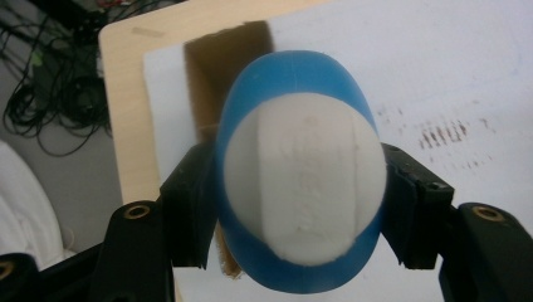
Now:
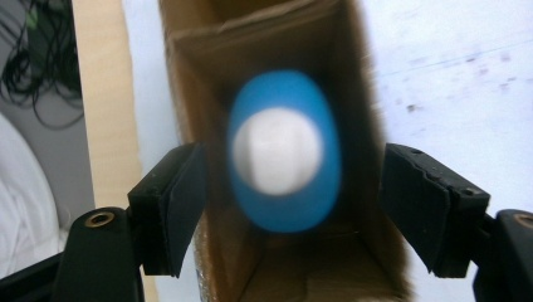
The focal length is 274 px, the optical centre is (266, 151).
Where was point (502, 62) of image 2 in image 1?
[399, 116]
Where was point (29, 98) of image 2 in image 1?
[33, 129]
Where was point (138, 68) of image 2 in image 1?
[159, 121]
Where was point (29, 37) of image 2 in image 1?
[34, 73]
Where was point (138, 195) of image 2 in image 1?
on the gripper
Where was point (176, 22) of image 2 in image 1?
[201, 117]
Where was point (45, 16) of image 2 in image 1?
[52, 56]
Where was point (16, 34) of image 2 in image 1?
[23, 71]
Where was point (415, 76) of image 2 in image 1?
hidden
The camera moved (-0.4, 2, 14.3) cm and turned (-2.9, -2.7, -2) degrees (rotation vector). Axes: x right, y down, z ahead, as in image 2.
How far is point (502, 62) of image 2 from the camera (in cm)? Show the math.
Match in image 1: (399, 116)
Lens distortion: small
Corrected for the turn = (399, 116) rotated by (2.9, 2.7, 2) degrees = (418, 106)
Parallax in x = 418 - 502 = -84 px
Pixels from centre = 418 - 266 = 152 px
Depth = (focal length · move right - pixels from centre · move ahead) / parallax = (274 · (-0.4) - 152 · 14.3) / (-84) = (-109.6 - 2173.6) / (-84) = -2283.2 / (-84) = 27.2 cm
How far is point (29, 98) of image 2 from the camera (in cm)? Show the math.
Match in image 1: (33, 129)
Lens distortion: small
Corrected for the turn = (33, 129) rotated by (2.9, 2.7, 2) degrees = (54, 108)
Parallax in x = 54 - 29 = 25 px
Pixels from centre = 54 - 266 = -212 px
Depth = (focal length · move right - pixels from centre · move ahead) / parallax = (274 · (-0.4) - (-212) · 14.3) / 25 = (-109.6 - (-3031.6)) / 25 = 2922 / 25 = 116.9 cm
